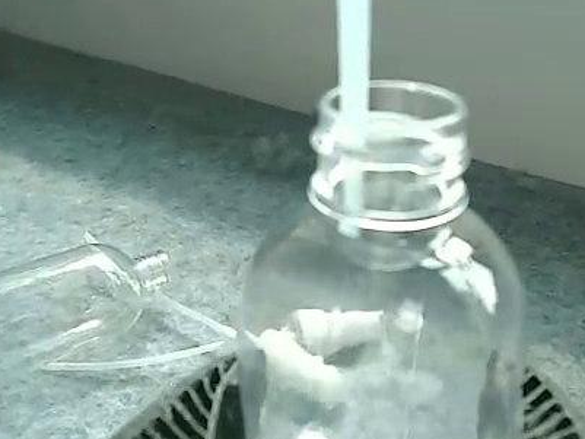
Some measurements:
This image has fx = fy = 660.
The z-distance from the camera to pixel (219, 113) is 0.503m.
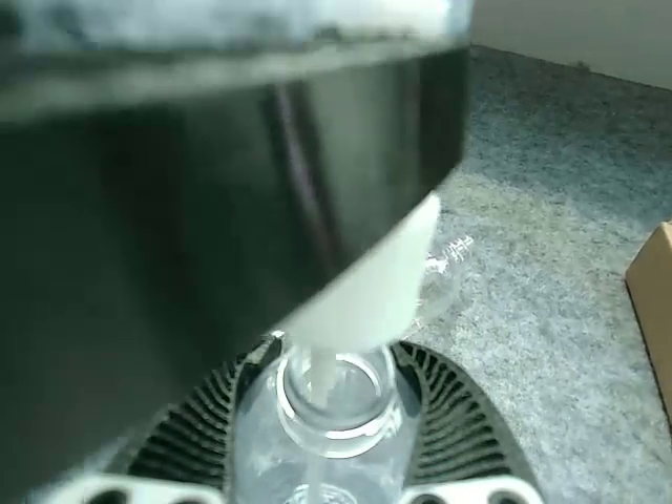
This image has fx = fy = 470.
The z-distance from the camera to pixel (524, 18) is 0.388m.
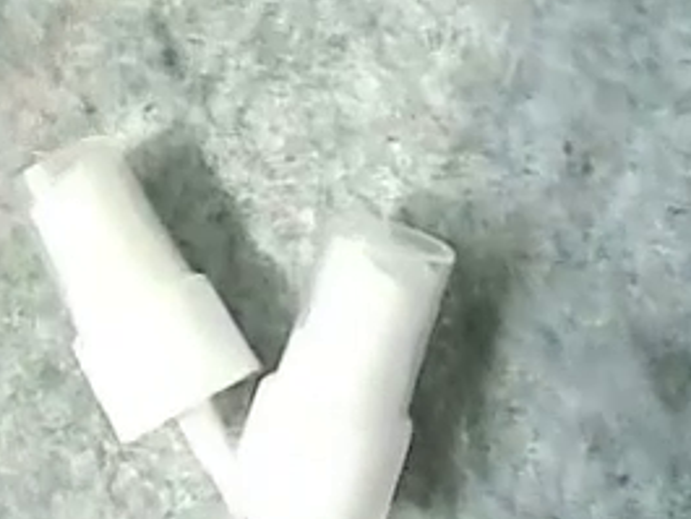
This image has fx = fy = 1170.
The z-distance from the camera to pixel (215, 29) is 0.181m.
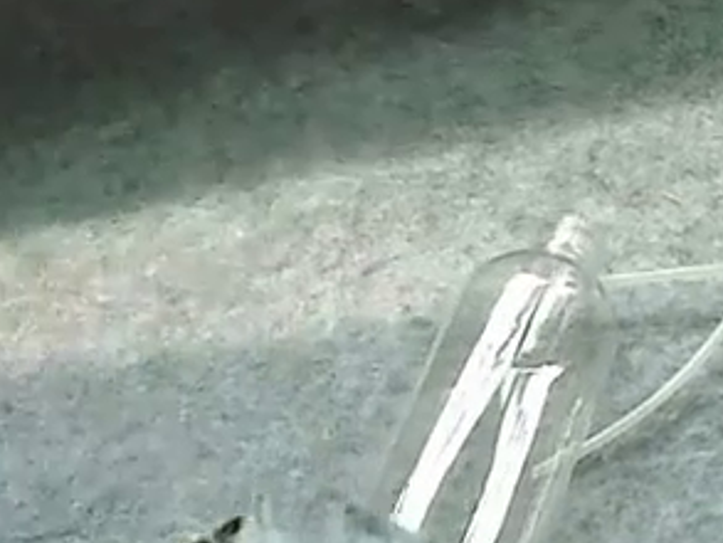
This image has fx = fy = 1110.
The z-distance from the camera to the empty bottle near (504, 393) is 0.248m.
